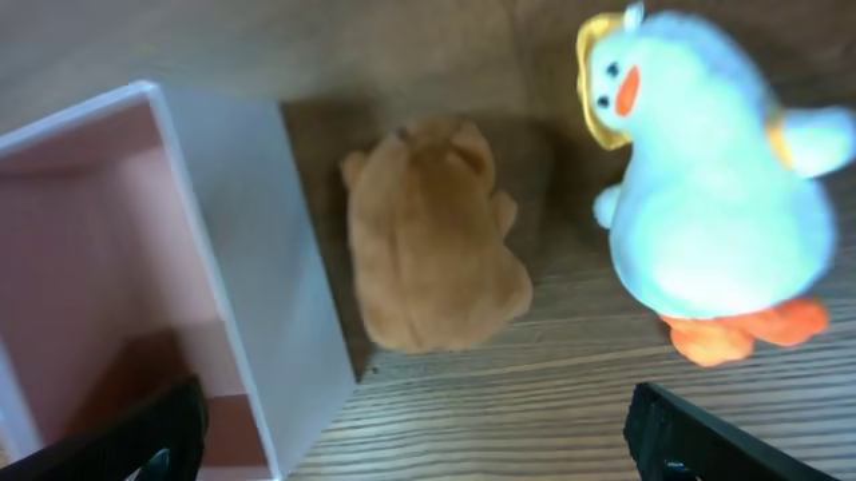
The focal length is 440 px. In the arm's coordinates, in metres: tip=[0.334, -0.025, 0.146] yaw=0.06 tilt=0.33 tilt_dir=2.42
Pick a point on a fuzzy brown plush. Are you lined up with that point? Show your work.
Fuzzy brown plush: pixel (435, 241)
Going straight down, the gripper lands at: (476, 282)
Offset right in the image ≈ -0.016 m
Offset up in the image ≈ 0.019 m
Image right, in the arm's axes = (cos(yaw), sin(yaw)) = (cos(0.06), sin(0.06)) = (0.998, 0.060)
Image up, in the arm's axes = (-sin(yaw), cos(yaw)) = (-0.060, 0.998)
Move = offset right · image right + offset up · image up = -0.016 · (0.998, 0.060) + 0.019 · (-0.060, 0.998) = (-0.017, 0.018) m
Goal = tip + move = (0.334, -0.025) + (-0.017, 0.018) = (0.317, -0.007) m
Distance to move = √((-0.017)² + 0.018²) = 0.025 m
Lined up (within 0.02 m)? 0.025 ≥ 0.02, so no
